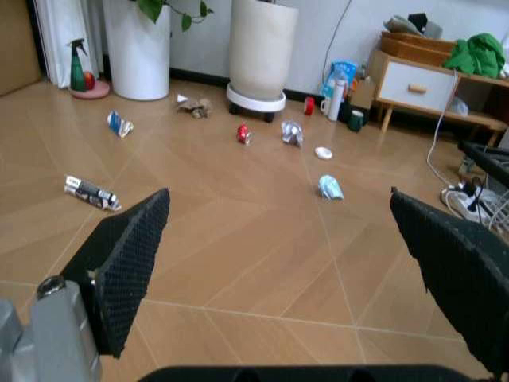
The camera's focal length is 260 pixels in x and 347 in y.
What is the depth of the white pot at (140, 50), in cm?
147.0
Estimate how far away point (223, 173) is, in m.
1.115
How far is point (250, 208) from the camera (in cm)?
97.4
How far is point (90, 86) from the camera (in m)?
1.531
